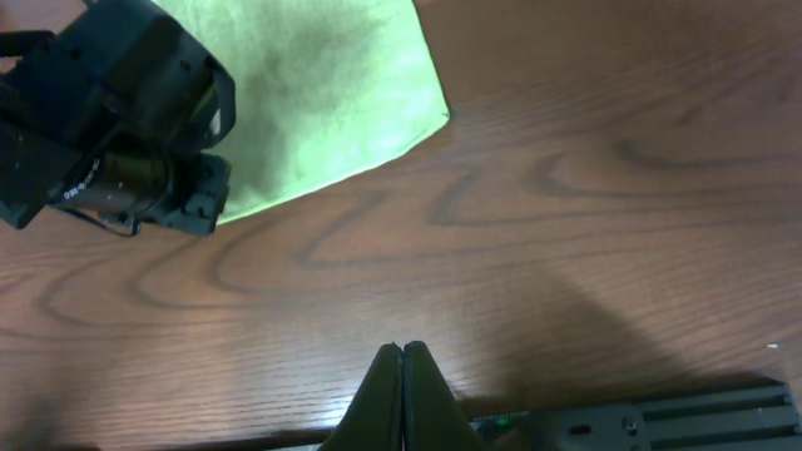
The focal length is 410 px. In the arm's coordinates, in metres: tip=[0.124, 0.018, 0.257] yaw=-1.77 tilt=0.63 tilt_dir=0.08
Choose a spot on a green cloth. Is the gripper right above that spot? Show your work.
Green cloth: pixel (327, 60)
Spot straight below the gripper: (459, 316)
Offset right in the image ≈ -0.128 m
Offset up in the image ≈ 0.256 m
Image right, in the arm's axes = (cos(yaw), sin(yaw)) = (cos(-1.77), sin(-1.77)) = (-0.198, -0.980)
Image up, in the arm's axes = (-sin(yaw), cos(yaw)) = (0.980, -0.198)
Move = offset right × image right + offset up × image up = -0.128 × (-0.198, -0.980) + 0.256 × (0.980, -0.198) = (0.276, 0.075) m
Target = tip + move = (0.124, 0.018) + (0.276, 0.075) = (0.400, 0.093) m
Distance to move = √(0.276² + 0.075²) = 0.286 m
Lined up (within 0.02 m)? 0.286 ≥ 0.02, so no
